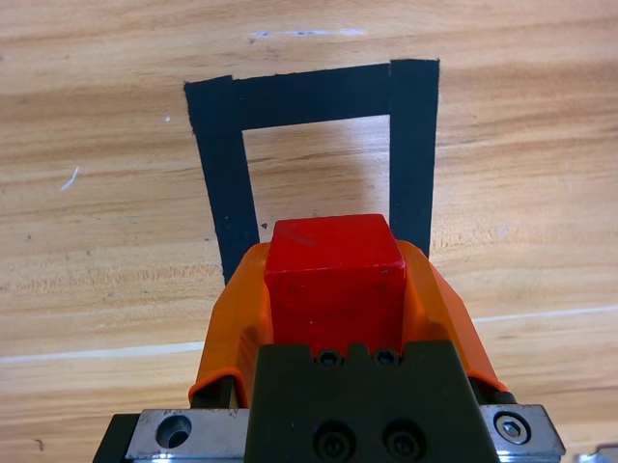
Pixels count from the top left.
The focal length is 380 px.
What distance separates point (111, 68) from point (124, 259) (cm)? 8.7 centimeters
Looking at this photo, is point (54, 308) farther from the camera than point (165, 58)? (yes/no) Yes
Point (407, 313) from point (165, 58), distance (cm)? 13.1 centimeters
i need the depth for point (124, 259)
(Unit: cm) 18.5 centimeters
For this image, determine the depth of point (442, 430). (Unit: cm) 6.3 centimeters
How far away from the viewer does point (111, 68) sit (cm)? 14.9 centimeters
